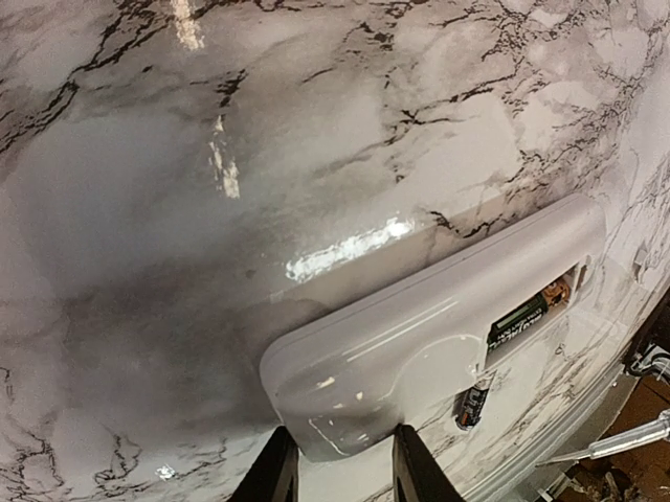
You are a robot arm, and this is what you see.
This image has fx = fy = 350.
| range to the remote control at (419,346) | 8.1 centimetres |
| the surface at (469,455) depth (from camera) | 18.7 centimetres |
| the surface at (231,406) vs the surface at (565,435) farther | the surface at (565,435) |
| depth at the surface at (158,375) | 7.5 centimetres |
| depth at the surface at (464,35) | 7.4 centimetres |
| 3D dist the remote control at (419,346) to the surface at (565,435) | 38.8 centimetres |
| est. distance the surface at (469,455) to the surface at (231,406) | 16.9 centimetres |
